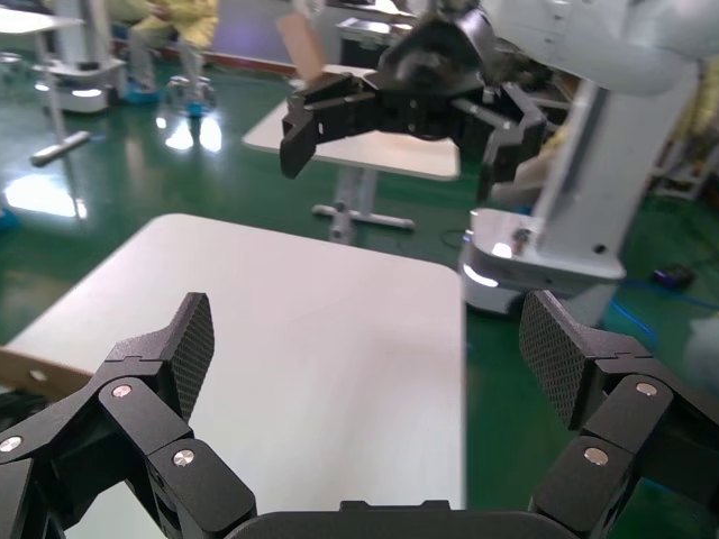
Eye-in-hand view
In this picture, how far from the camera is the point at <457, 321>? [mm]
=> 778 millimetres
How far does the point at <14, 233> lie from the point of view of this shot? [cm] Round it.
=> 228 centimetres
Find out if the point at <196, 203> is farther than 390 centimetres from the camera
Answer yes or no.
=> No
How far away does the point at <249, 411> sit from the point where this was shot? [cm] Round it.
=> 58 centimetres
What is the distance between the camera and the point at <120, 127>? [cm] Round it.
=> 357 centimetres
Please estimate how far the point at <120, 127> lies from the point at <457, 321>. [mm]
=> 3599 millimetres
